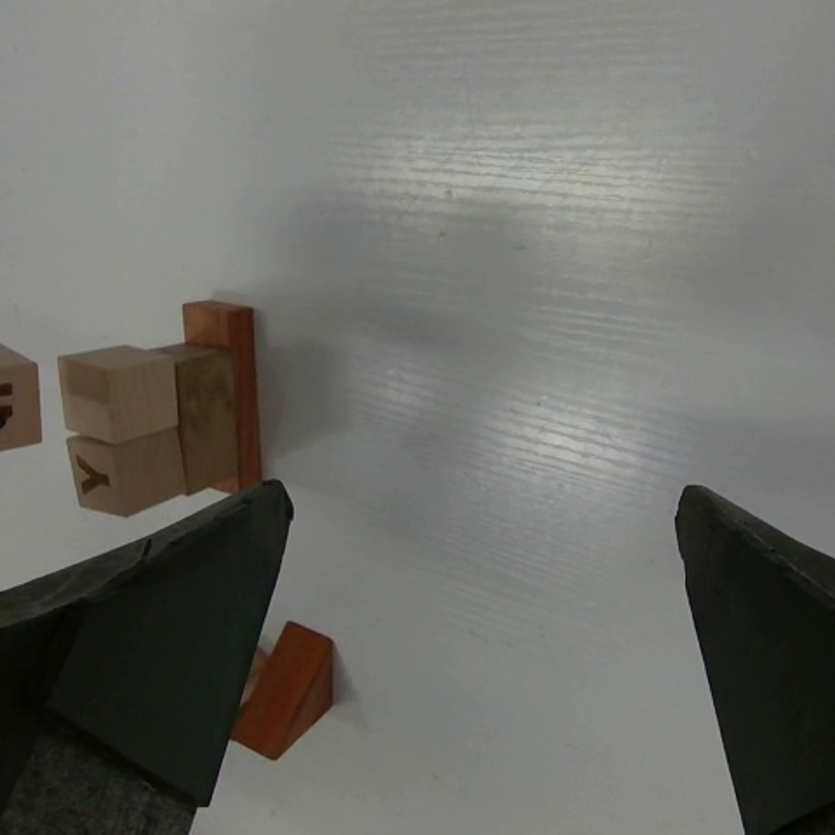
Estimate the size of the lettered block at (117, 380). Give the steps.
Actual span ≈ 3.8 cm
Opposite edges: (114, 348), (124, 440)
Span in pixels = √((124 − 114)² + (440 − 348)²) = 93 px
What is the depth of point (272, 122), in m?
0.28
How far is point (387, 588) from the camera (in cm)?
31.6
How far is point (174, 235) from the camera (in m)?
0.32
